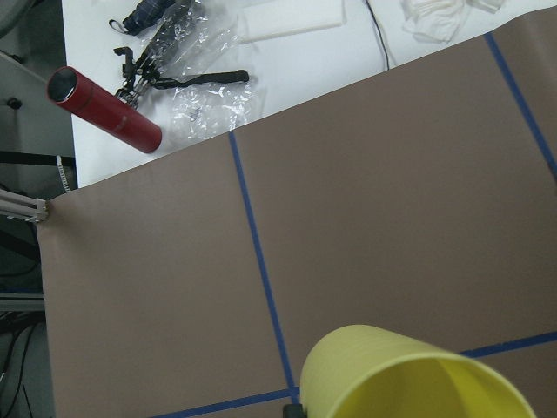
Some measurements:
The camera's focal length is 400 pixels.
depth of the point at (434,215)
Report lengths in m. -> 0.530
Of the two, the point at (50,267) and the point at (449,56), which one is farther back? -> point at (50,267)
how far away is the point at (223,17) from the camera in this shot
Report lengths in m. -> 0.818
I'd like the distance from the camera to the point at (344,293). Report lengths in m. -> 0.545
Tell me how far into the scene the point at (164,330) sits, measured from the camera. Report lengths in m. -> 0.615
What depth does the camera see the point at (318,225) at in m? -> 0.574
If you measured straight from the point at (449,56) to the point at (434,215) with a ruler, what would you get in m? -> 0.228
